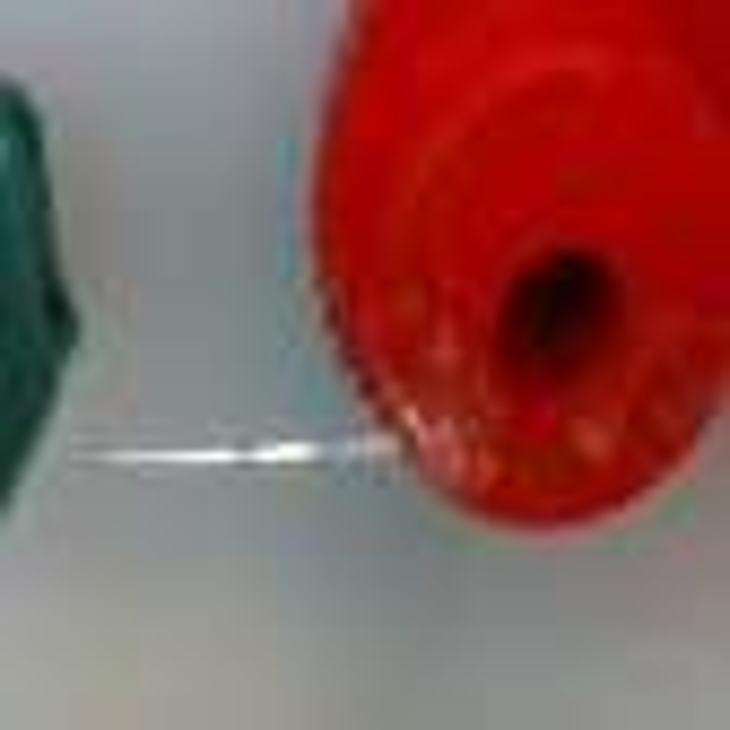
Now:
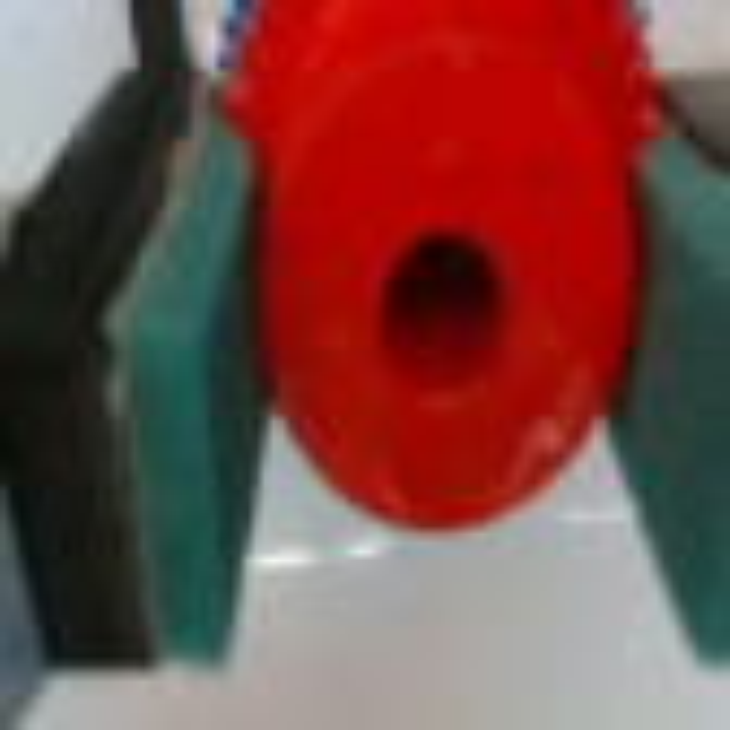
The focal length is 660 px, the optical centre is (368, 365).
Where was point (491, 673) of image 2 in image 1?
out of view
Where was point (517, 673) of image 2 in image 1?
out of view
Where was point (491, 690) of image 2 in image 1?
out of view
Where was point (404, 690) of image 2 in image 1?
out of view
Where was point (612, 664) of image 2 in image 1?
out of view
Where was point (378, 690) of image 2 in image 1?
out of view
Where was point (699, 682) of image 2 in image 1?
out of view
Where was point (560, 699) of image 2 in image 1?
out of view
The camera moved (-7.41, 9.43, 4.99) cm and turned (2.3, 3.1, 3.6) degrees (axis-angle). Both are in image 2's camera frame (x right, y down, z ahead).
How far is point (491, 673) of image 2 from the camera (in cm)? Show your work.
Match in image 1: out of view, so can't triangulate
Estimated depth ≈ 36.9 cm
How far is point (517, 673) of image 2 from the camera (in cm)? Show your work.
Match in image 1: out of view, so can't triangulate
Estimated depth ≈ 37.0 cm
